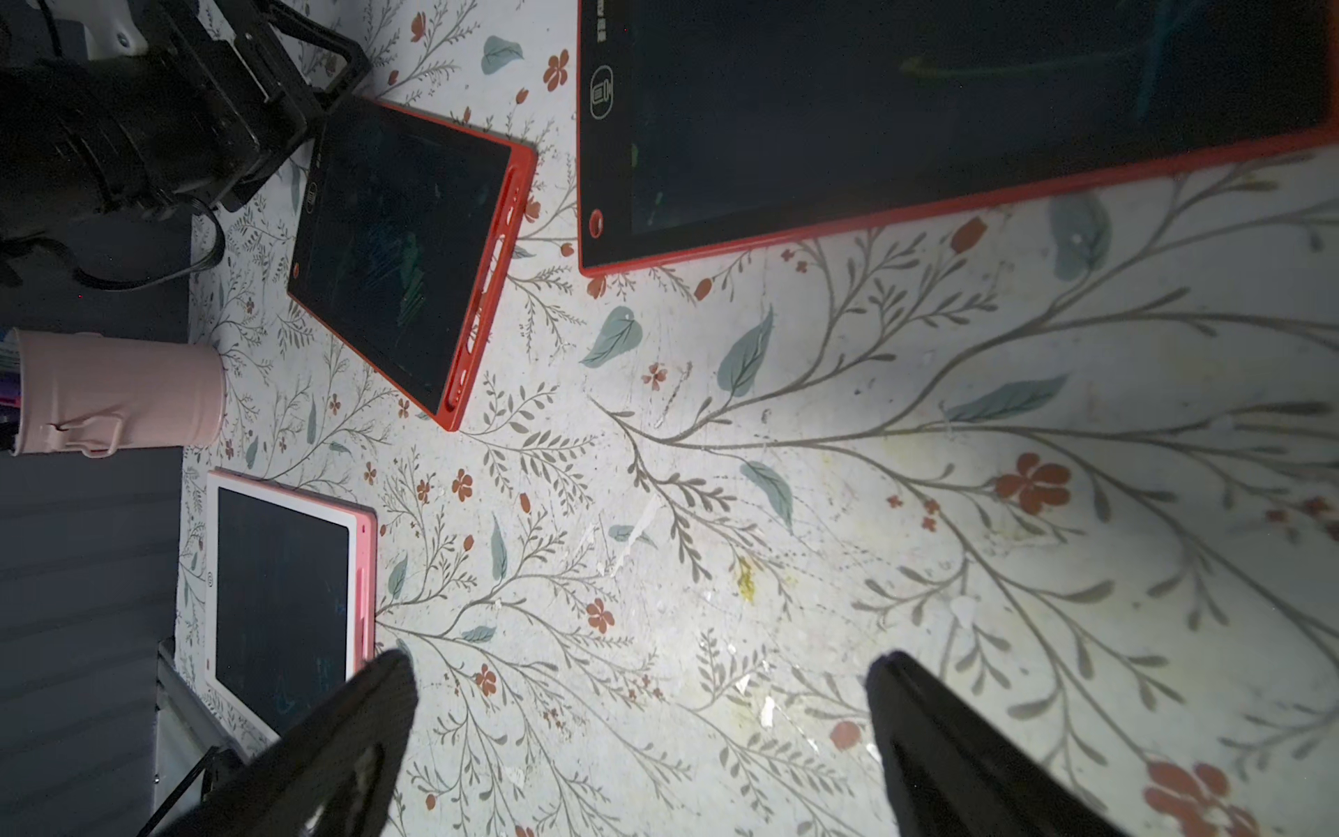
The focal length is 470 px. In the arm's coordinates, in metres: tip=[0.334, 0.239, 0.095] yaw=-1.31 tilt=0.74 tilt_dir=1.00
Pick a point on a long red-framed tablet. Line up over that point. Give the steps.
Long red-framed tablet: pixel (943, 109)
Going straight down, the gripper lands at: (774, 577)
Offset right in the picture ≈ 0.054 m
Offset up in the picture ≈ 0.136 m
Picture right, in the arm's axes = (cos(yaw), sin(yaw)) = (cos(-1.31), sin(-1.31)) = (0.258, -0.966)
Picture up, in the arm's axes = (-sin(yaw), cos(yaw)) = (0.966, 0.258)
Move = offset right * picture right + offset up * picture up = 0.054 * (0.258, -0.966) + 0.136 * (0.966, 0.258) = (0.145, -0.017) m
Target = tip + move = (0.334, 0.239) + (0.145, -0.017) = (0.479, 0.222) m
Distance to move = sqrt(0.145^2 + (-0.017)^2) = 0.146 m
Lined up before the move (within 0.02 m)? 0.146 >= 0.02, so no
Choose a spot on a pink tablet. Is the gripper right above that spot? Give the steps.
Pink tablet: pixel (284, 587)
Going straight down, the gripper lands at: (774, 577)
Offset right in the picture ≈ -0.373 m
Offset up in the picture ≈ -0.061 m
Picture right, in the arm's axes = (cos(yaw), sin(yaw)) = (cos(-1.31), sin(-1.31)) = (0.258, -0.966)
Picture up, in the arm's axes = (-sin(yaw), cos(yaw)) = (0.966, 0.258)
Move = offset right * picture right + offset up * picture up = -0.373 * (0.258, -0.966) + (-0.061) * (0.966, 0.258) = (-0.155, 0.345) m
Target = tip + move = (0.334, 0.239) + (-0.155, 0.345) = (0.179, 0.584) m
Distance to move = sqrt((-0.155)^2 + 0.345^2) = 0.378 m
Lined up (within 0.02 m)? 0.378 >= 0.02, so no
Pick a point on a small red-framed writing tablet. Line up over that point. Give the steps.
Small red-framed writing tablet: pixel (406, 252)
Going straight down, the gripper lands at: (774, 577)
Offset right in the picture ≈ -0.216 m
Offset up in the picture ≈ 0.147 m
Picture right, in the arm's axes = (cos(yaw), sin(yaw)) = (cos(-1.31), sin(-1.31)) = (0.258, -0.966)
Picture up, in the arm's axes = (-sin(yaw), cos(yaw)) = (0.966, 0.258)
Move = offset right * picture right + offset up * picture up = -0.216 * (0.258, -0.966) + 0.147 * (0.966, 0.258) = (0.086, 0.247) m
Target = tip + move = (0.334, 0.239) + (0.086, 0.247) = (0.420, 0.486) m
Distance to move = sqrt(0.086^2 + 0.247^2) = 0.262 m
Lined up before the move (within 0.02 m)? 0.262 >= 0.02, so no
